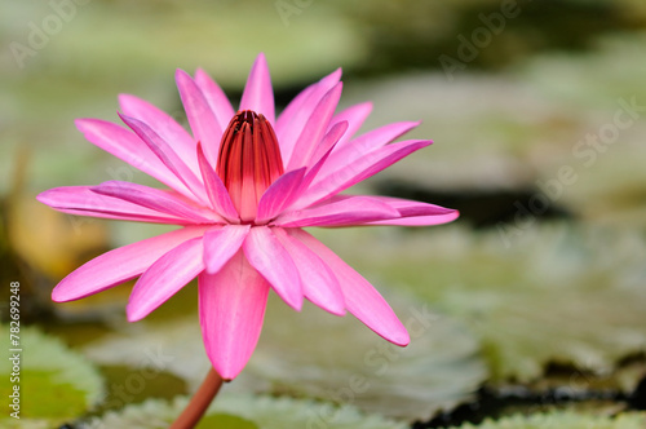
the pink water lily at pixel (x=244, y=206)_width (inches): 5.9
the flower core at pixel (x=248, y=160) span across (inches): 1.0
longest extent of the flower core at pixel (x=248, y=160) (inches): 1.7
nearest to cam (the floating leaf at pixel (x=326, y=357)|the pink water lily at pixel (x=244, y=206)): pink water lily
